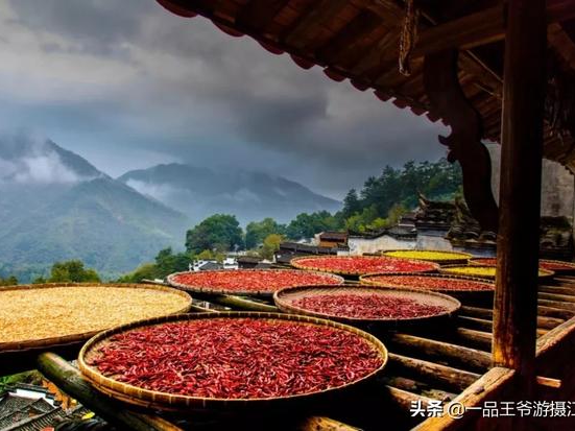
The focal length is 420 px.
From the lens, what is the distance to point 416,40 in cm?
258

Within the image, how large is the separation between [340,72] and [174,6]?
164cm

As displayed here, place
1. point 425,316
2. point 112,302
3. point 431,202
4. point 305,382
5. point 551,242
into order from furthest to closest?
point 431,202 → point 551,242 → point 112,302 → point 425,316 → point 305,382

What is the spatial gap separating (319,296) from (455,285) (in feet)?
6.52

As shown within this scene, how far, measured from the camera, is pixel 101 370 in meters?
2.01

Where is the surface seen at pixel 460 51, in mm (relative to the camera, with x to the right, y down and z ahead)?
(1227, -1162, 2979)

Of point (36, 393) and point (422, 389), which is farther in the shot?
point (36, 393)

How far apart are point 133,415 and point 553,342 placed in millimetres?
2843

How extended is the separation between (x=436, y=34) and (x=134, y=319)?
3004 millimetres

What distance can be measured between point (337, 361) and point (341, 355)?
0.33 feet

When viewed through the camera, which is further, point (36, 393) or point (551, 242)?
point (36, 393)

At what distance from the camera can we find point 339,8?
276 centimetres

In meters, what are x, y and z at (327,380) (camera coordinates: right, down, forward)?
(0.19, 0.80, 2.03)

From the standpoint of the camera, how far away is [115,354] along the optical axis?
2.24m

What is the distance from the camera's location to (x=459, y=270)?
6.75 metres

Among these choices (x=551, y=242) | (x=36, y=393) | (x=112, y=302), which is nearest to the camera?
(x=112, y=302)

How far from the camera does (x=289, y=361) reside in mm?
2235

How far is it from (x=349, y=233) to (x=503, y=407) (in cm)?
2236

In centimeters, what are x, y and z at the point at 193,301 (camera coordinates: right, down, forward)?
(-92, 83, 404)

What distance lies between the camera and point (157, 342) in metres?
2.49

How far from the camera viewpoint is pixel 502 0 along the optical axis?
8.13 ft

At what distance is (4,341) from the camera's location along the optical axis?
250 centimetres

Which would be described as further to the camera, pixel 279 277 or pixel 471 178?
pixel 279 277
